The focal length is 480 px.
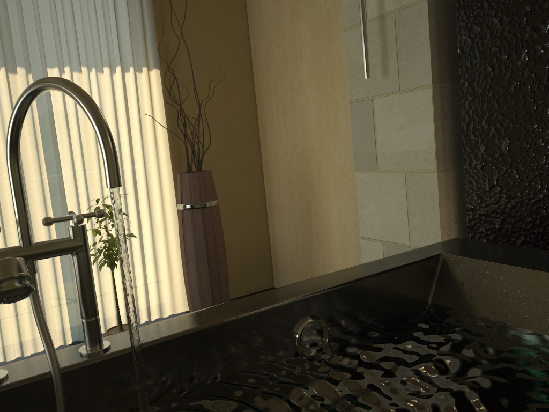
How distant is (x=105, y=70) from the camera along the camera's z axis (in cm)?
288

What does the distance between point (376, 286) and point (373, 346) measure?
17cm

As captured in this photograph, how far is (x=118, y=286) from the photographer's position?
2975 mm

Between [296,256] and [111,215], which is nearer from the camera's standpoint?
[111,215]

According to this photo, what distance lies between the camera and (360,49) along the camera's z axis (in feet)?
6.61

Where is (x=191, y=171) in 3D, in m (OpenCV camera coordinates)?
(-0.44, -0.14, 2.48)

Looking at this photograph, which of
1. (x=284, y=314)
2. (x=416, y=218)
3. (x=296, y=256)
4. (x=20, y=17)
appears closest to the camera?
(x=284, y=314)

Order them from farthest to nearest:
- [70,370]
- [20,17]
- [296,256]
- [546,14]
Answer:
[296,256], [20,17], [546,14], [70,370]

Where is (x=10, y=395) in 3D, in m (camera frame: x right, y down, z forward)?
(-0.41, 0.31, 0.74)

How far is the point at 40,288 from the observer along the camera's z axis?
2.74m

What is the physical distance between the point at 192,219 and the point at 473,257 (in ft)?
5.04

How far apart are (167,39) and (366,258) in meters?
1.95

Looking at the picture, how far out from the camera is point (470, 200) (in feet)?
5.51

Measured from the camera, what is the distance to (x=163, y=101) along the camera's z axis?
10.0ft

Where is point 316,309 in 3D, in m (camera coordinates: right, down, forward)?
(0.09, 0.25, 1.05)

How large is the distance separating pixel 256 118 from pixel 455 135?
188cm

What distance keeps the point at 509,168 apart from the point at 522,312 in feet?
2.13

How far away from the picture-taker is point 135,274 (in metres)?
3.01

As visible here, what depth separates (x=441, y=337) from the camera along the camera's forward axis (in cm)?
102

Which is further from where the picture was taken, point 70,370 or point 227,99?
point 227,99

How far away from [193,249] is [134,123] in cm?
101

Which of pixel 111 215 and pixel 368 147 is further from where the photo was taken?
pixel 111 215

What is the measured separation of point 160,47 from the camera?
3073 mm
